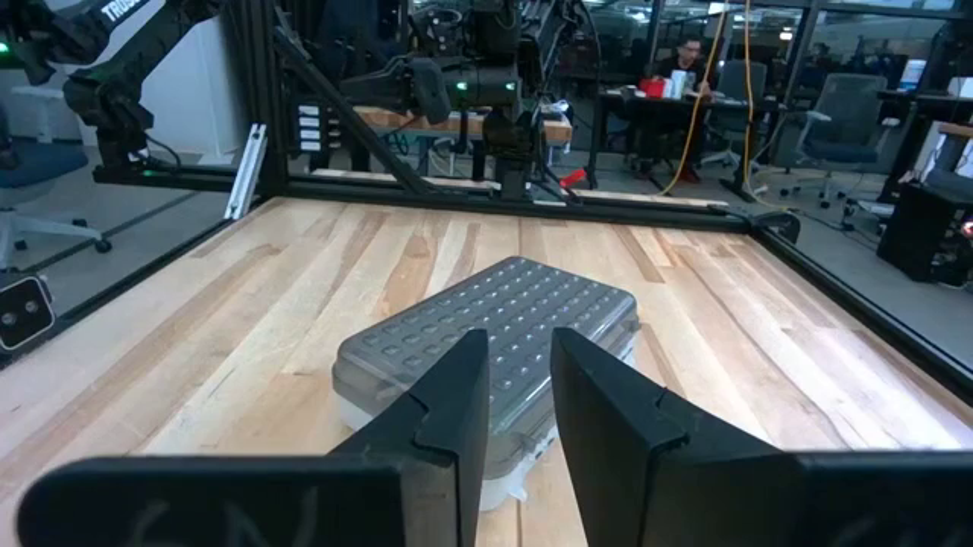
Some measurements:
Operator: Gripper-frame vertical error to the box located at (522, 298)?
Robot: Down: 3.7 inches.
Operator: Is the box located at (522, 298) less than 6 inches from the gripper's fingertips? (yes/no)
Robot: No.
